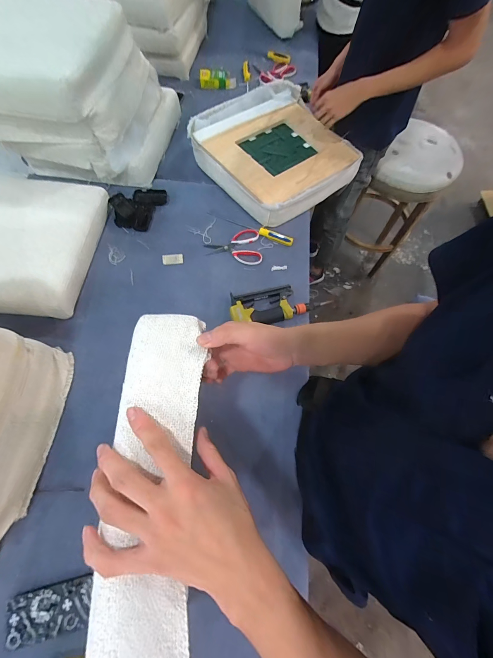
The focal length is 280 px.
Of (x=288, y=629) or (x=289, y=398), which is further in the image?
(x=289, y=398)

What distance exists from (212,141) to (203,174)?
0.398 ft

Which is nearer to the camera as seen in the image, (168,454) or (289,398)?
(168,454)

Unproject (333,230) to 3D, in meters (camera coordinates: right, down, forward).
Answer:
(0.440, -0.497, 1.419)

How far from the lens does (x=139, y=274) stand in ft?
2.860

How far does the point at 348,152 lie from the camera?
3.258 ft

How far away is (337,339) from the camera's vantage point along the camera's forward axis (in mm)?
393

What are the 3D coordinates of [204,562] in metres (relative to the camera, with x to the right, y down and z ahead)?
(-0.035, 0.196, 0.236)

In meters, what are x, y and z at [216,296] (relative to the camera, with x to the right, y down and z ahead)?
(-0.091, -0.102, 0.867)

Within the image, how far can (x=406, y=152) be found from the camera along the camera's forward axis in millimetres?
1199

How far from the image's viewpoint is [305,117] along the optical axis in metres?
1.043

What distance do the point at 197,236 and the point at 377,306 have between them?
1.323 meters

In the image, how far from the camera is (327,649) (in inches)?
9.44

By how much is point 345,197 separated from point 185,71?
0.970 metres

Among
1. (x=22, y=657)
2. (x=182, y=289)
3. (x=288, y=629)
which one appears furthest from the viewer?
(x=182, y=289)

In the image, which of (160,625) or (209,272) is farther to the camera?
(209,272)

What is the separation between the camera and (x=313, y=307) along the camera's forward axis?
0.816 m

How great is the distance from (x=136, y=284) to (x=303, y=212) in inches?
23.28

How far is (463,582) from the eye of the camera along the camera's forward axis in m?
0.178

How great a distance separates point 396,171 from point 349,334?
44.44 inches

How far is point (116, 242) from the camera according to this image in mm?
887

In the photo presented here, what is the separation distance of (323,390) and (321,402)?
37mm

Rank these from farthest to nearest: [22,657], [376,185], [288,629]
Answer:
[376,185] → [22,657] → [288,629]
